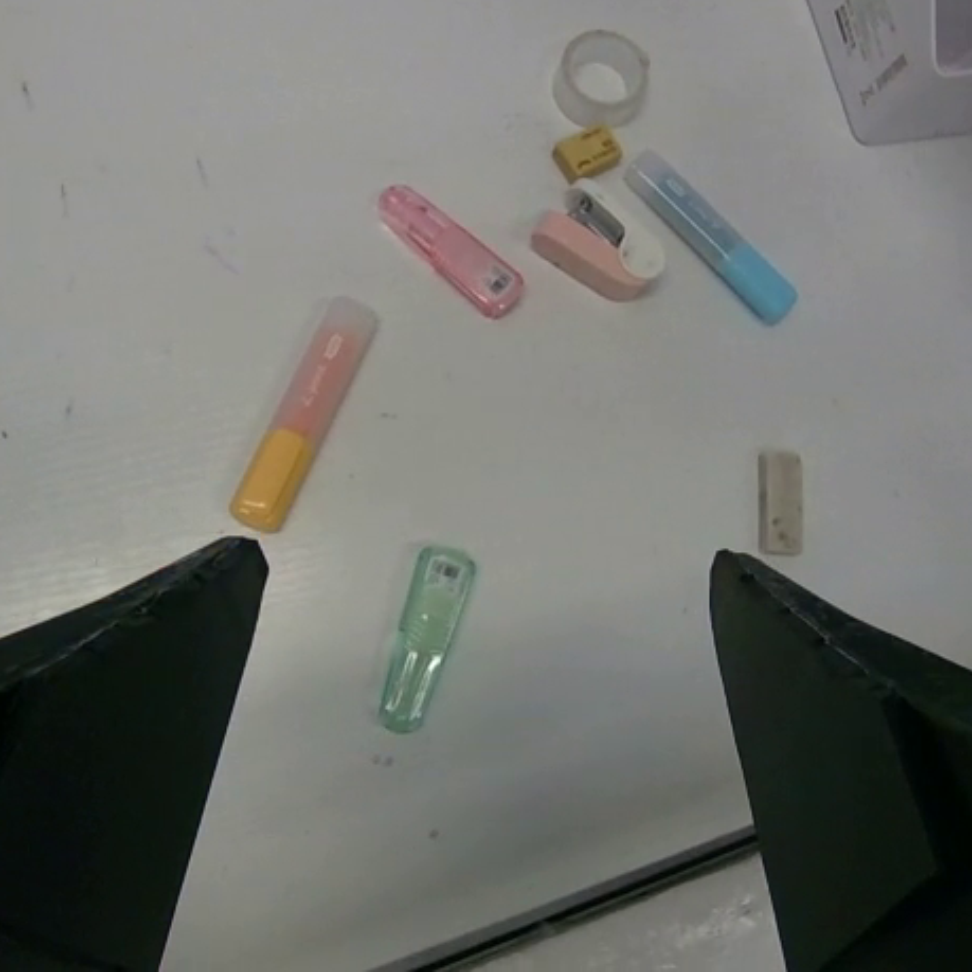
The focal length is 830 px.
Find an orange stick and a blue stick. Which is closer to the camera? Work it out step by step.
Orange stick: at (303, 416), depth ~ 38.1 cm
Blue stick: at (710, 236), depth ~ 44.9 cm
Comparison: 38.1 < 44.9
Closer: orange stick
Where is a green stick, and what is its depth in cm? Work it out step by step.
Location: (424, 634)
Opposite edges: (399, 731), (451, 550)
Size in pixels = sqrt((451 - 399)**2 + (731 - 550)**2) = 188 px
Physical size ~ 8.4 cm
Depth = focal length * physical size / size in pixels = 830 * 8.4 / 188 = 37.1 cm
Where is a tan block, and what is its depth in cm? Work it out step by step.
Location: (780, 500)
Opposite edges: (780, 451), (783, 553)
Size in pixels = sqrt((783 - 780)**2 + (553 - 451)**2) = 102 px
Physical size ~ 5.4 cm
Depth = focal length * physical size / size in pixels = 830 * 5.4 / 102 = 43.9 cm
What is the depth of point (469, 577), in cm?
39.2
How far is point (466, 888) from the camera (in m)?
0.372
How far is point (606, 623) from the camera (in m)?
0.410
